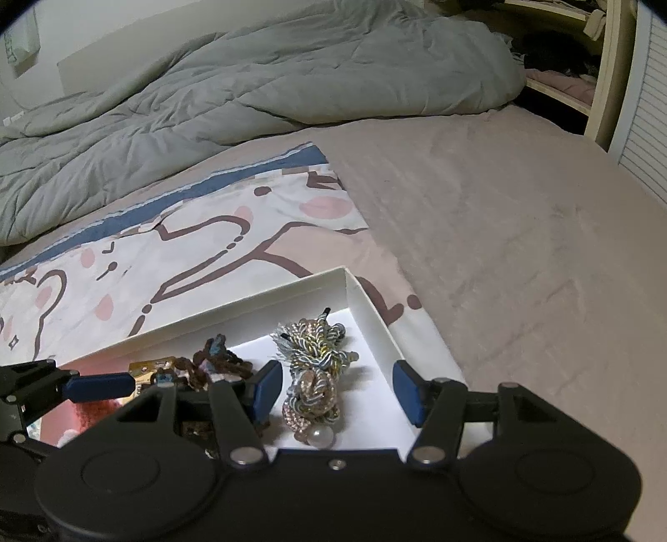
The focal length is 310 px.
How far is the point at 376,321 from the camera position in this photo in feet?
0.70

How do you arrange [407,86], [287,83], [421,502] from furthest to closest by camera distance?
[407,86], [287,83], [421,502]

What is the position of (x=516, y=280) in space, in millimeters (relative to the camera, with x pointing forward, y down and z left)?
(305, -10, -195)

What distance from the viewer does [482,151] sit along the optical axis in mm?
498

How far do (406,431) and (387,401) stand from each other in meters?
0.03

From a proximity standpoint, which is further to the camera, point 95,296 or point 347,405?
point 95,296

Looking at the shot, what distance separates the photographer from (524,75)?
24.14 inches

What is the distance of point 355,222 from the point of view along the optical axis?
1.126 feet

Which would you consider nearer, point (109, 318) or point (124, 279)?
point (109, 318)

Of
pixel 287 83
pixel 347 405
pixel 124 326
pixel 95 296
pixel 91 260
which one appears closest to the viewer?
pixel 347 405

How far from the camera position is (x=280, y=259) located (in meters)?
0.31

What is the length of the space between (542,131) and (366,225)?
59.3 centimetres

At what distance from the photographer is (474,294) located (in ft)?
0.99

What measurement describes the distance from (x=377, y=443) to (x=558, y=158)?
628 millimetres

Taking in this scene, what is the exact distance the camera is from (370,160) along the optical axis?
482 millimetres

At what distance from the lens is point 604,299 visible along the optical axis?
27.3 cm

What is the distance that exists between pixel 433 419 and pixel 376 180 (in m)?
0.42

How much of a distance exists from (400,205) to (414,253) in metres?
0.09

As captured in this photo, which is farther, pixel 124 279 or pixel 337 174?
pixel 337 174

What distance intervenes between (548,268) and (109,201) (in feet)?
2.53

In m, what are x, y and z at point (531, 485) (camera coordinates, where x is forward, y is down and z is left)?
(0.041, 0.036, -0.035)

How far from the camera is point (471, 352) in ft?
0.85

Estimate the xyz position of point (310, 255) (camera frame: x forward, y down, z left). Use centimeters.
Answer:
(30.9, -3.4, 3.0)
